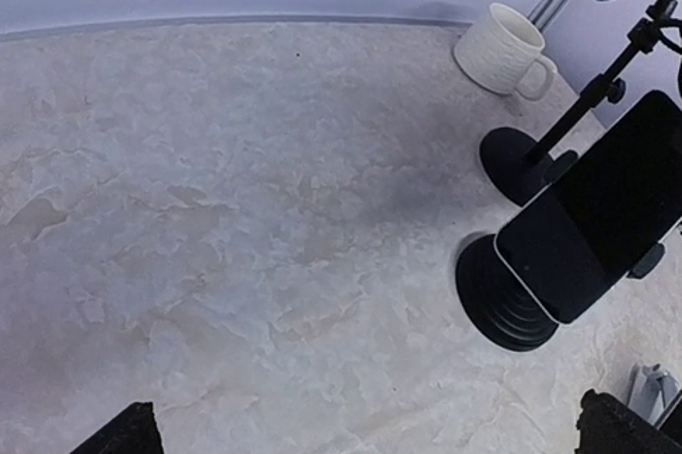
The estimated width of the white mug at (506, 51) is 130 mm.
Of the white mug at (506, 51) and the phone at (611, 205), nearest the camera position is the phone.
